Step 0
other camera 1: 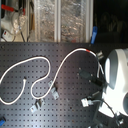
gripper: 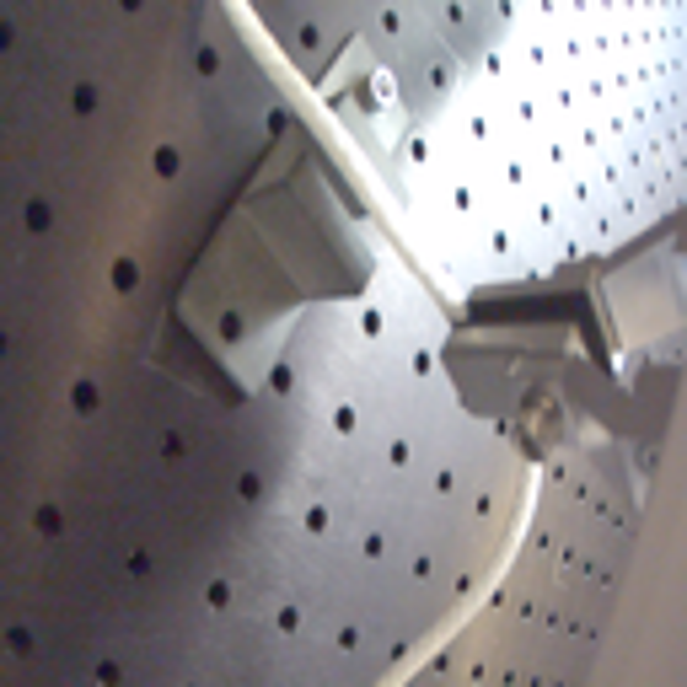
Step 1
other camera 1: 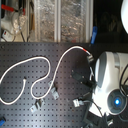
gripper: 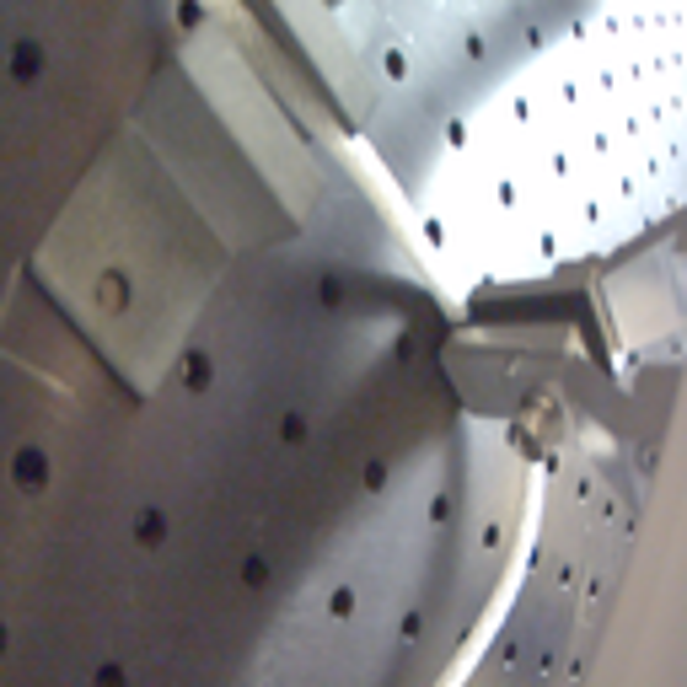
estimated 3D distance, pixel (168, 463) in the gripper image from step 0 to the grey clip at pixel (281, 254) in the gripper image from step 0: 0.051 m
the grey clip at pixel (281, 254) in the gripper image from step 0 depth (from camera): 0.149 m
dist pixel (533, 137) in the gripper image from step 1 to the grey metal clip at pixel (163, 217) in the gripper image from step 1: 0.125 m
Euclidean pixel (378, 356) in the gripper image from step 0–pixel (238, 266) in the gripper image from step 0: 0.054 m
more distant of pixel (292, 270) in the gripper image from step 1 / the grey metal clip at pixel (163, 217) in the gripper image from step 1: pixel (292, 270) in the gripper image from step 1
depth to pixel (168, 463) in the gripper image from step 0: 0.138 m
